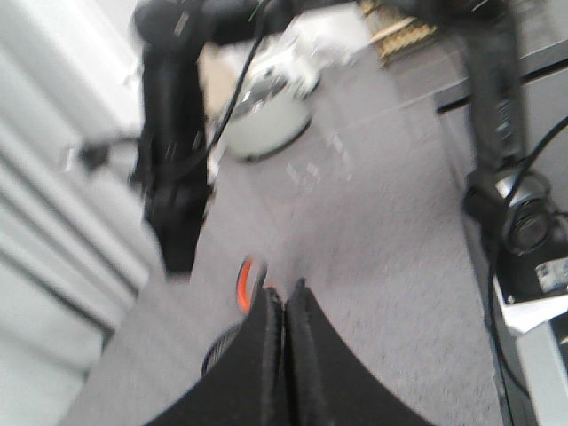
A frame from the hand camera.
[request] am i right that the spot at column 208, row 161 is further from camera than the spot at column 375, row 303
A: Yes B: No
[reply] B
[request] Camera distance of the spot at column 39, row 339?
A: 115.6 centimeters B: 66.5 centimeters
[reply] B
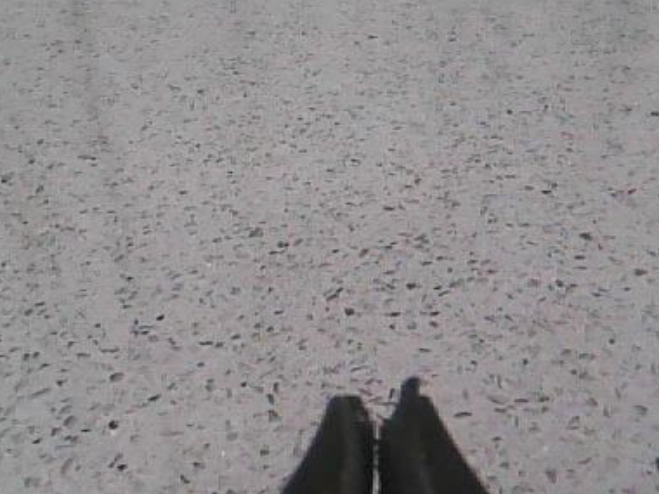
[request] am i right that the spot at column 151, row 378 is further from camera than the spot at column 25, row 99
A: Yes B: No
[reply] B
[request] Camera distance of the spot at column 444, row 474?
A: 5.6 centimeters B: 9.1 centimeters
[reply] B
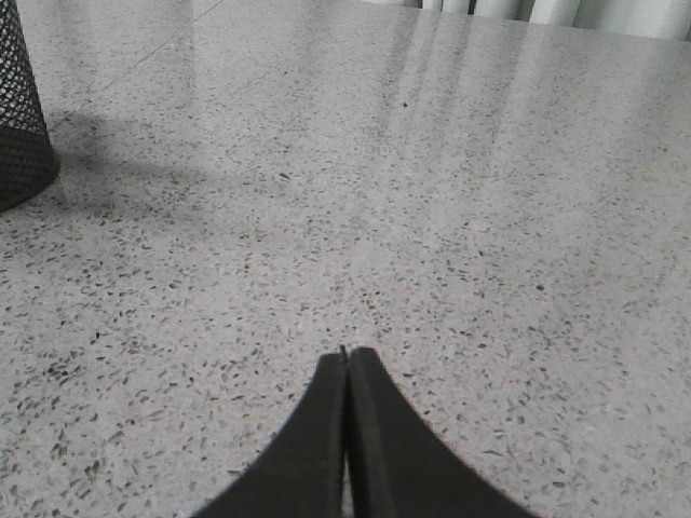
[request] am i right that the spot at column 319, row 367 is further from camera than the spot at column 667, row 495
A: No B: Yes
[reply] A
[request] Camera distance of the spot at column 532, row 141?
A: 56.7 centimeters B: 31.8 centimeters
[reply] B
